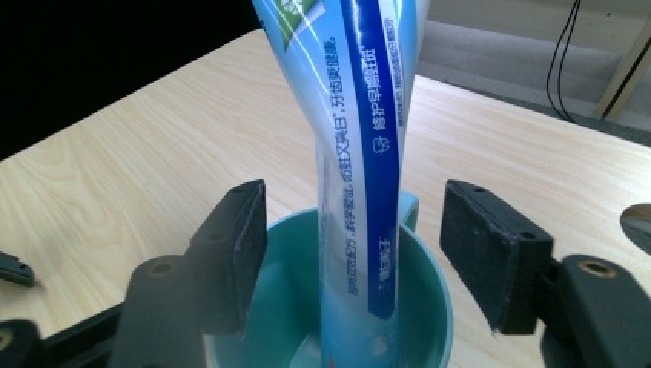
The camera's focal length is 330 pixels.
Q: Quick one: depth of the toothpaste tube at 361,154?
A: about 9.2 cm
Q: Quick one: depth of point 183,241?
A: about 27.3 cm
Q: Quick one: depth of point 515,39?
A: about 132.4 cm
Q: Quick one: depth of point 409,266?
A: about 13.7 cm
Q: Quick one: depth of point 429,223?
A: about 25.2 cm
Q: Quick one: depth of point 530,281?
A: about 7.0 cm
